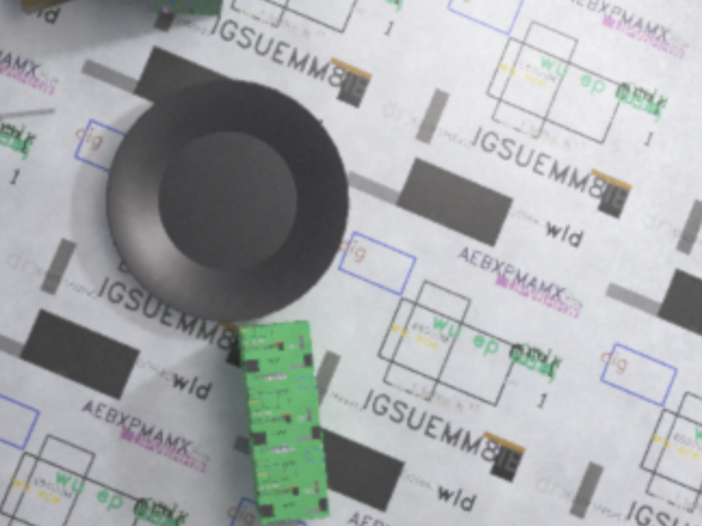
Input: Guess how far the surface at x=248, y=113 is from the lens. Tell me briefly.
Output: Somewhere near 1.47 m.
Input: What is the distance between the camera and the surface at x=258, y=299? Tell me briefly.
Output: Around 1.47 m.
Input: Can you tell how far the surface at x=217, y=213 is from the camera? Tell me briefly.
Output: It's roughly 1.47 m from the lens.
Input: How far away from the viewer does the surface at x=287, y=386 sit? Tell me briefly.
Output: Roughly 1.41 m from the viewpoint.
